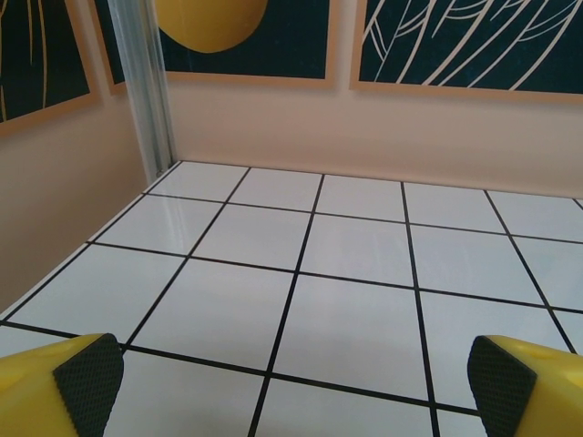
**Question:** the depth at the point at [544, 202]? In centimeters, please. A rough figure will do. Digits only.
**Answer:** 42

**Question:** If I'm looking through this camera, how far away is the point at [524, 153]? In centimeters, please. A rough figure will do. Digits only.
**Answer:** 44

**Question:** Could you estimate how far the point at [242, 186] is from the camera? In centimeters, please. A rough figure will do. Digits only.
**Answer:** 45

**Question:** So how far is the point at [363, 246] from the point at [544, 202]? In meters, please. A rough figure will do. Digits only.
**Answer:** 0.25

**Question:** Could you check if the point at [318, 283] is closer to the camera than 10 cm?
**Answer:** No.

